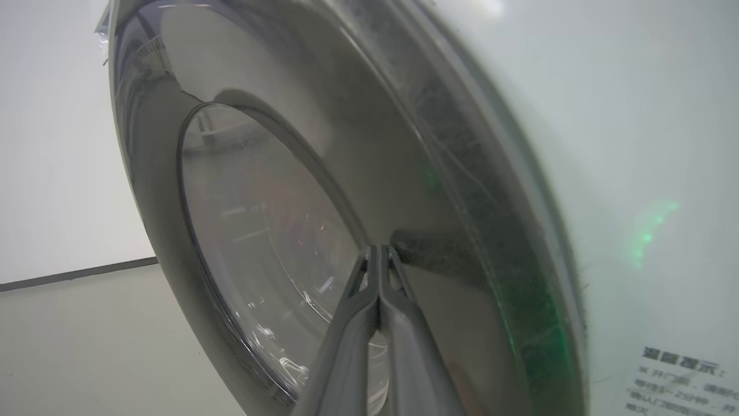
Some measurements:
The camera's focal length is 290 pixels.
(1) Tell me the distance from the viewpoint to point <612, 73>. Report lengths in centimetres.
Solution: Approximately 6.8cm.
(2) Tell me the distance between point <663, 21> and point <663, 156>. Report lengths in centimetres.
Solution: It's about 3.4cm.
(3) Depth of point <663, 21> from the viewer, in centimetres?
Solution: I'd say 6.5cm.
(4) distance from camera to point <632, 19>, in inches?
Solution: Somewhere near 2.6in.
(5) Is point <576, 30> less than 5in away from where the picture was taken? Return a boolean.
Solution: True
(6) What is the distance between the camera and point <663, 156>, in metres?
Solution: It's roughly 0.073m from the lens.
